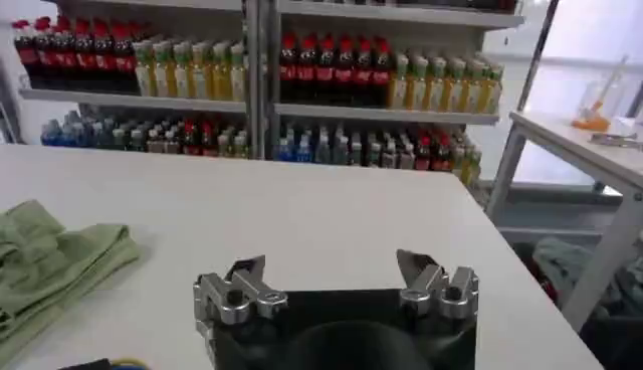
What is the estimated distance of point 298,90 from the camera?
131.1 centimetres

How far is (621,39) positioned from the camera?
5.841ft

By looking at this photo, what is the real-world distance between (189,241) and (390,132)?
4.137ft

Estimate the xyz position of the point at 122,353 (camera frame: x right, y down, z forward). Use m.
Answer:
(-0.172, 0.136, 0.278)

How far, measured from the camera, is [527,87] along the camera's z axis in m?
1.177

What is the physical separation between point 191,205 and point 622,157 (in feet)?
3.212

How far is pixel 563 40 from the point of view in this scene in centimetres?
173.3

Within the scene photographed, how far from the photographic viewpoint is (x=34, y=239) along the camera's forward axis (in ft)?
1.173

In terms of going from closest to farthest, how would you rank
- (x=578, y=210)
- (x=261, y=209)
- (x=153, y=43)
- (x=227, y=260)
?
(x=227, y=260)
(x=261, y=209)
(x=153, y=43)
(x=578, y=210)

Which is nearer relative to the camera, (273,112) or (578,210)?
(273,112)

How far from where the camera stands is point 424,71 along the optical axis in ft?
4.115

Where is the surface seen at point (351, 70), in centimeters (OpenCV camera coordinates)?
(9.8, -45.9, 126.7)

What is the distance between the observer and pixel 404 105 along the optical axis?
1313 millimetres

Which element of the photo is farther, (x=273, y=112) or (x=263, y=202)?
(x=273, y=112)

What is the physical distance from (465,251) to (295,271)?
227 mm

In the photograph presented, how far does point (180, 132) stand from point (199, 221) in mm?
1092

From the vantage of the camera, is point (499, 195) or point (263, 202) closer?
point (263, 202)

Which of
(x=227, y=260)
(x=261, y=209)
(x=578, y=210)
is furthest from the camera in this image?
(x=578, y=210)

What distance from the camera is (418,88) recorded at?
1.274 metres

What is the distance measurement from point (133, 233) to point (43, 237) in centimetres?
8.9

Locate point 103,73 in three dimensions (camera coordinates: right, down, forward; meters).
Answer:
(-0.858, -0.455, 1.276)

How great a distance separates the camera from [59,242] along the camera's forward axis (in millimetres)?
369

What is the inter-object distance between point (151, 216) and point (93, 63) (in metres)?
1.141
